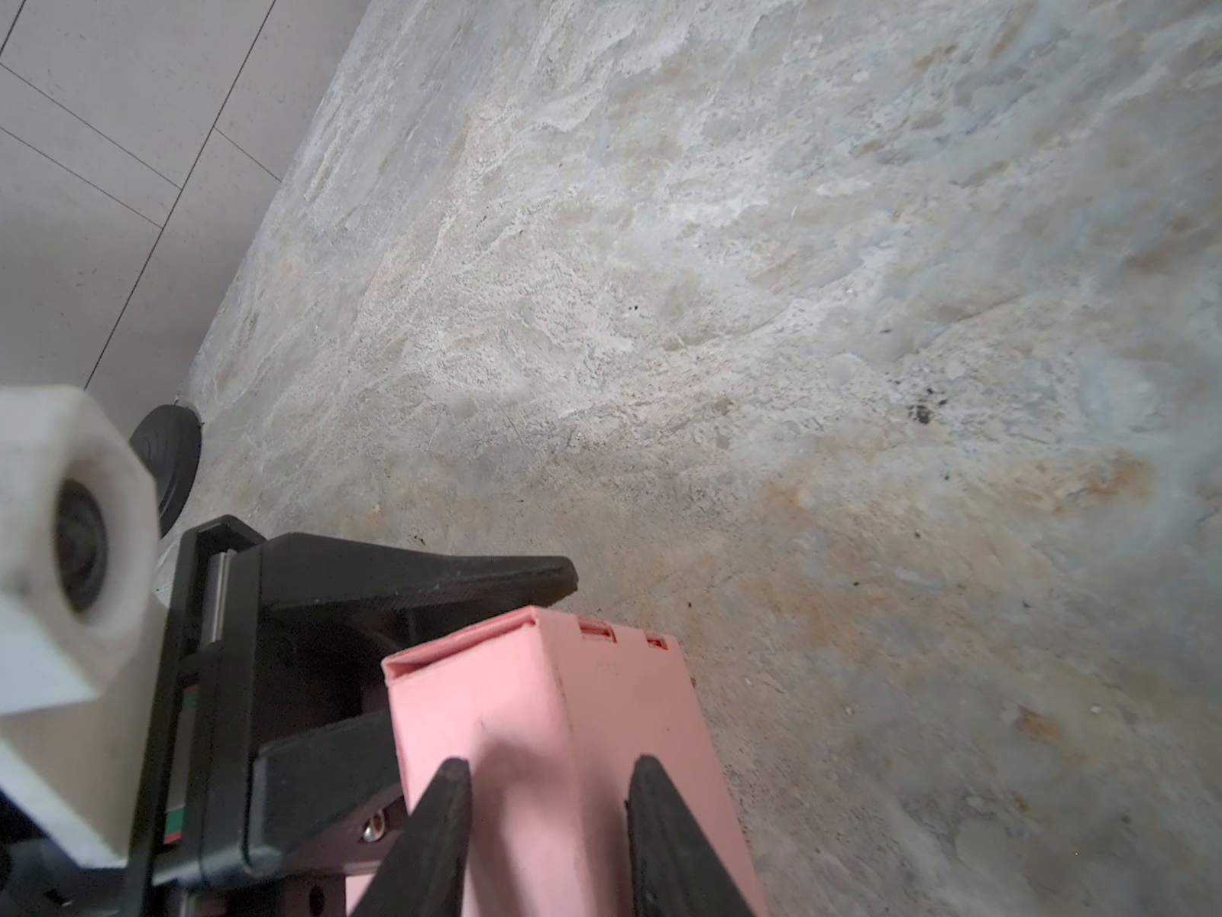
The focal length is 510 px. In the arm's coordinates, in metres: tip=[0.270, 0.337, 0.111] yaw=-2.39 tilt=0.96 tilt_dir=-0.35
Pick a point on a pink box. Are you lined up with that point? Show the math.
Pink box: pixel (544, 695)
Going straight down, the gripper lands at: (534, 789)
Gap right in the picture: about 0.006 m
Gap up in the picture: about 0.015 m
Picture right, in the arm's axes = (cos(yaw), sin(yaw)) = (cos(-2.39), sin(-2.39)) = (-0.731, -0.683)
Picture up, in the arm's axes = (-sin(yaw), cos(yaw)) = (0.683, -0.731)
Move = gap right * picture right + gap up * picture up = 0.006 * (-0.731, -0.683) + 0.015 * (0.683, -0.731) = (0.006, -0.015) m
New position = tip + move = (0.270, 0.337) + (0.006, -0.015) = (0.276, 0.322) m
Distance to move = sqrt(0.006^2 + (-0.015)^2) = 0.016 m
Lined up (within 0.02 m)? 0.016 < 0.02, so yes
